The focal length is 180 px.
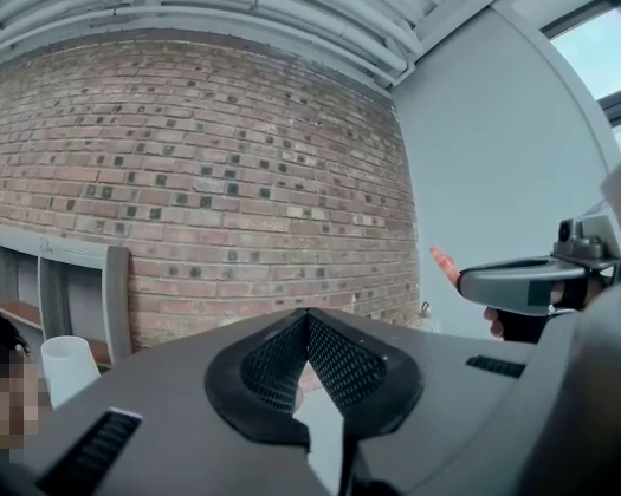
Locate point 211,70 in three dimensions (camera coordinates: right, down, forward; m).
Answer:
(-0.451, -0.788, 0.500)

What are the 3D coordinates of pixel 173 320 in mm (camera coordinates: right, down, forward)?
(-425, 242, 468)

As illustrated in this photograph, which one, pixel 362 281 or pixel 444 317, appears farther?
pixel 444 317

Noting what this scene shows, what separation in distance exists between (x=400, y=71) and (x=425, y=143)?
526 millimetres

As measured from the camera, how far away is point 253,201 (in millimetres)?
595

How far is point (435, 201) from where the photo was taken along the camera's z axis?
91.7 centimetres

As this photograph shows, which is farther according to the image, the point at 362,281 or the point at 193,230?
the point at 362,281

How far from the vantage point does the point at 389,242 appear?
895 mm

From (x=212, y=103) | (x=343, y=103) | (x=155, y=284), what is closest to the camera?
(x=155, y=284)

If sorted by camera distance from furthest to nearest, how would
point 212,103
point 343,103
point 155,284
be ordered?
1. point 343,103
2. point 212,103
3. point 155,284

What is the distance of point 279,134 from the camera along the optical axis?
0.645m

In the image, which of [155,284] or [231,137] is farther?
[231,137]

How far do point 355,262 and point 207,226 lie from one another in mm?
605

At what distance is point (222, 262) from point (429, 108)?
1488 millimetres

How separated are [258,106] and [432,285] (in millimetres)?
1304

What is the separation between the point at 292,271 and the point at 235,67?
976 millimetres

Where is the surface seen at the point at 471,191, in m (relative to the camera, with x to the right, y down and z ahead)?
(0.863, -0.272, 0.738)

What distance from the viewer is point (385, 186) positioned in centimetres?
90.9

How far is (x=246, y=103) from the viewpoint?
58.1 cm

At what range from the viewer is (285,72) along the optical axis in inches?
26.23

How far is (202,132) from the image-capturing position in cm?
50.9

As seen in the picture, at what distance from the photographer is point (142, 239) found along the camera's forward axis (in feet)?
1.413

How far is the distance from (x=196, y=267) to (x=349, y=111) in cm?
108.2
